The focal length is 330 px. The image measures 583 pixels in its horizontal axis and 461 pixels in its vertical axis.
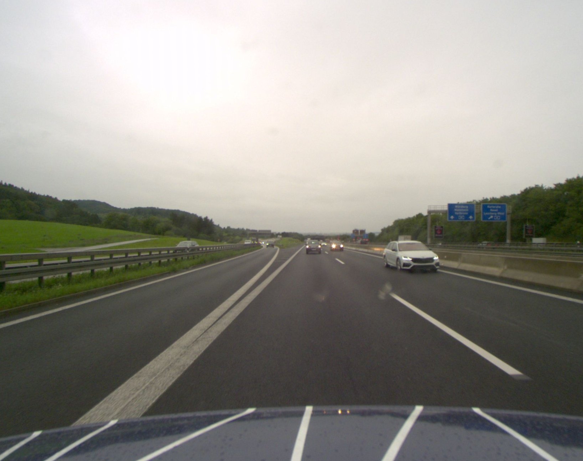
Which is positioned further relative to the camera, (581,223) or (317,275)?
(581,223)

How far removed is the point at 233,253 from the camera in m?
36.1

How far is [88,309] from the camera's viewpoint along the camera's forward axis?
8848 millimetres

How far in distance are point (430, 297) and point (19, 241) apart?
75539mm

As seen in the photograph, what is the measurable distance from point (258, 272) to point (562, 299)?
13078mm

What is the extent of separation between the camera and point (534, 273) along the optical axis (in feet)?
32.7

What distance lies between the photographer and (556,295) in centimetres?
833

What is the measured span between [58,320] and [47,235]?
88.2m

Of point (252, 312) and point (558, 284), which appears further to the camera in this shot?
point (558, 284)

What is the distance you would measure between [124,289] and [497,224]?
7911 centimetres

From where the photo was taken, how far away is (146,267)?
715 inches

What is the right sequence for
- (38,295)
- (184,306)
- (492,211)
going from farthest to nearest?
(492,211) → (38,295) → (184,306)

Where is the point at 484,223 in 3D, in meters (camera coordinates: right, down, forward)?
(46.91, -1.64, 76.14)

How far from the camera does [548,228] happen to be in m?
60.1

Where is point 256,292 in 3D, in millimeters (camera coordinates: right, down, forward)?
(-1124, 2073, 10857)

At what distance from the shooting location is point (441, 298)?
338 inches

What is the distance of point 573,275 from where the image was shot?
27.6 feet

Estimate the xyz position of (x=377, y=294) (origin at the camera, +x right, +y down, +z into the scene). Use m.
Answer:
(2.61, 1.94, 9.58)

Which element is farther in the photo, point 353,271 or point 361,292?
point 353,271

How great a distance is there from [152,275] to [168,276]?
1.16 meters

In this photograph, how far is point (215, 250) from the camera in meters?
31.9

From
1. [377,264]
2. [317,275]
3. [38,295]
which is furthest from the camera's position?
[377,264]

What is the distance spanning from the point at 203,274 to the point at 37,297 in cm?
833
